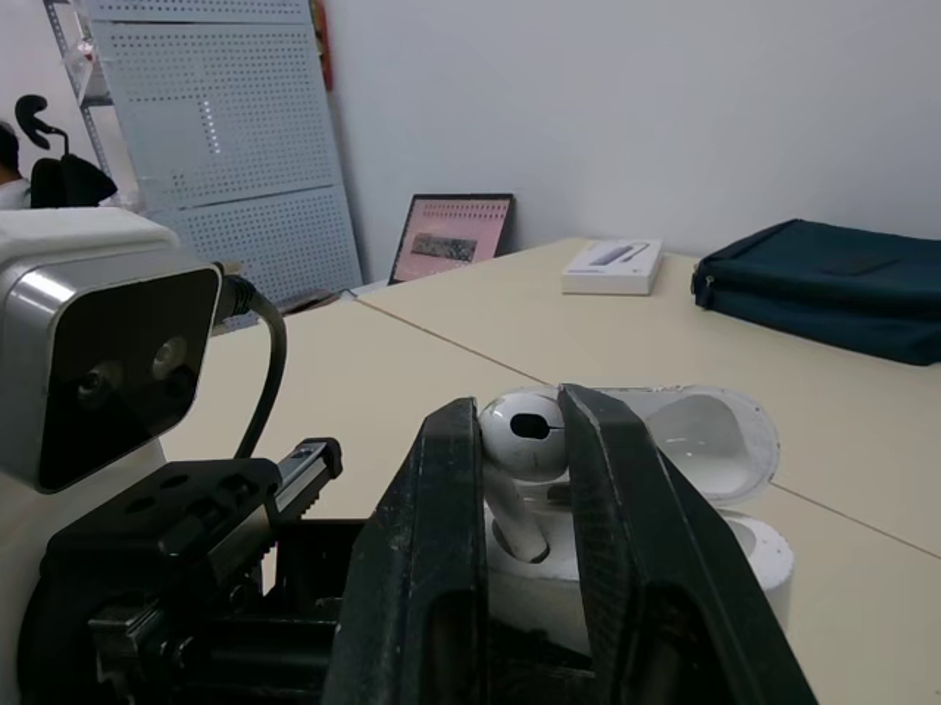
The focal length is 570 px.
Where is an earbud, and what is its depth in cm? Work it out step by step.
Position in the image: (521, 425)
Edge pixels: (519, 392), (530, 562)
Span in the image = sqrt((530 - 519)**2 + (562 - 392)**2) = 170 px
True span ~ 2.8 cm
Depth = focal length * true span / span in the image = 570 * 2.8 / 170 = 9.4 cm
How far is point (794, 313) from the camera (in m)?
0.500
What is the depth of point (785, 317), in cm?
50.6
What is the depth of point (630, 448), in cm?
7.3
